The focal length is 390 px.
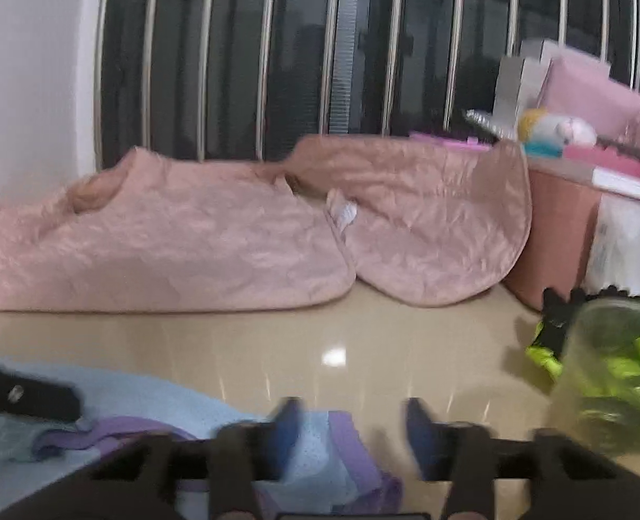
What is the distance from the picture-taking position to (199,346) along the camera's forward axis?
281mm

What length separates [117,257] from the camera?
429 millimetres

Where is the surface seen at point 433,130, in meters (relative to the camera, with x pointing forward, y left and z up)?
(0.795, -0.238, 0.284)

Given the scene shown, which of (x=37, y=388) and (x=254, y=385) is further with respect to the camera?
(x=254, y=385)

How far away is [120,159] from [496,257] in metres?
0.890

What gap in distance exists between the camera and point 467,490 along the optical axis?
0.189 feet

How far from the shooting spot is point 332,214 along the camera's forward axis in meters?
0.571

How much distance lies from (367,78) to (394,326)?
0.719m

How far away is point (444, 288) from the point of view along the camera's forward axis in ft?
1.197

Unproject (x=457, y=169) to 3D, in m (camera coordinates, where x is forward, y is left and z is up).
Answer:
(0.534, -0.193, 0.135)

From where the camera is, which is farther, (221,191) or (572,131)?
(221,191)

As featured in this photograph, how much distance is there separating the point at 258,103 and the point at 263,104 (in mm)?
10

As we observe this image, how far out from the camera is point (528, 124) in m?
0.440

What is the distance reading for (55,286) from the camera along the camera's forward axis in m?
0.357

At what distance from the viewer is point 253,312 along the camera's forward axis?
329 millimetres

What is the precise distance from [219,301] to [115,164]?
74.7 cm

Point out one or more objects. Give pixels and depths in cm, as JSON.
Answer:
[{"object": "pink box", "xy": [587, 233], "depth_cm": 29.8}, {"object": "crumpled pink garment", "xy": [170, 243], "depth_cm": 47.1}, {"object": "beige table", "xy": [397, 370], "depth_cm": 26.0}]

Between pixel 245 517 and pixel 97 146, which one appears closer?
pixel 245 517
